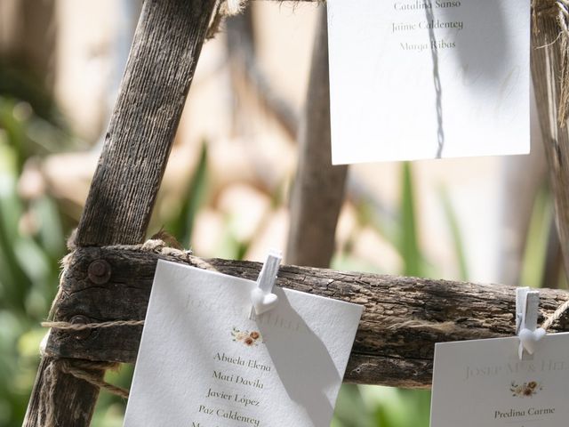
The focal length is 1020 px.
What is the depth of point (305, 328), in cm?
51.9
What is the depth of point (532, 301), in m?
0.526
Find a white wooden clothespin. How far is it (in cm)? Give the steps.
Location: (527, 319)
Endpoints: (526, 287), (529, 353)
Size in pixels = sqrt((529 - 526)^2 + (353 - 287)^2) = 66 px
Real size ≈ 3.4 cm
Depth = focal length * real size / size in pixels = 1020 * 3.4 / 66 = 52.5 cm
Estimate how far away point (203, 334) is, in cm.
51.9
